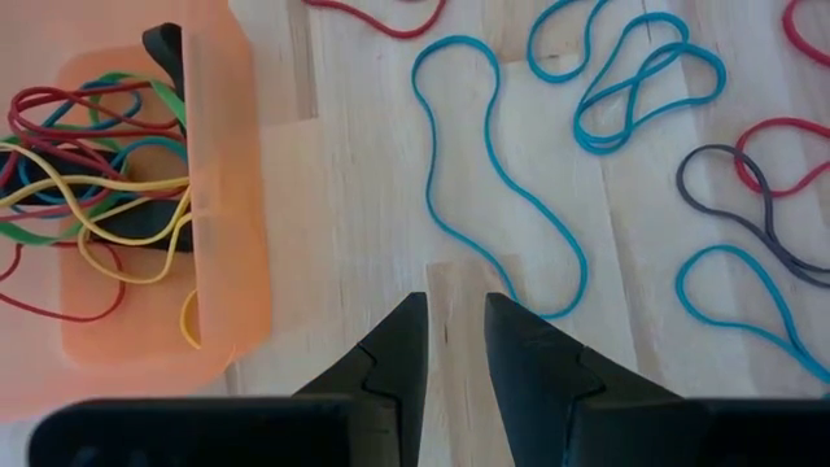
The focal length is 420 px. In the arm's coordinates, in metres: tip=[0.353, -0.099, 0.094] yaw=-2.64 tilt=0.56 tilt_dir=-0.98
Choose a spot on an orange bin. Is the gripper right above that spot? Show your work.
Orange bin: at (125, 356)
Where the gripper would land: (452, 318)
Gap right in the image ≈ -0.159 m
Gap up in the image ≈ -0.018 m
Image right, in the arm's axes = (cos(yaw), sin(yaw)) = (cos(-2.64), sin(-2.64)) = (-0.877, -0.481)
Image up, in the arm's axes = (-sin(yaw), cos(yaw)) = (0.481, -0.877)
Move = gap right * image right + gap up * image up = -0.159 * (-0.877, -0.481) + (-0.018) * (0.481, -0.877) = (0.131, 0.092) m
New position = tip + move = (0.353, -0.099) + (0.131, 0.092) = (0.484, -0.007) m
Length of the move = sqrt(0.131^2 + 0.092^2) = 0.160 m
Lined up (within 0.02 m)? 0.160 >= 0.02, so no
